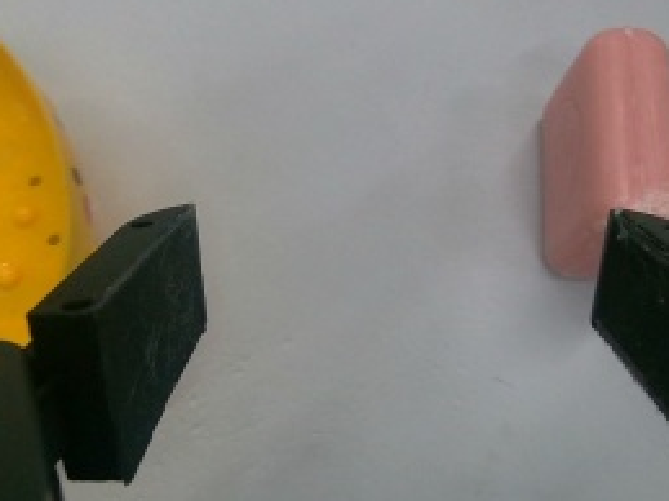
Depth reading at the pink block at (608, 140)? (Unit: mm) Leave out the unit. 171
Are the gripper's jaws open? Yes, the two jaws are spread apart.
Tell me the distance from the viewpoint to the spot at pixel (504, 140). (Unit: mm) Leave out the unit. 229
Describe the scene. Two black gripper jaws reach in from the lower left and the right, over a plain pale grey surface. A pink object with rounded edges is at the upper right, partly behind the right jaw. Part of a yellow, curved object with small bumps and dark spots shows at the left edge.
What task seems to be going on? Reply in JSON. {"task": "unclear, possibly picking up or placing an object", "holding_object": false}
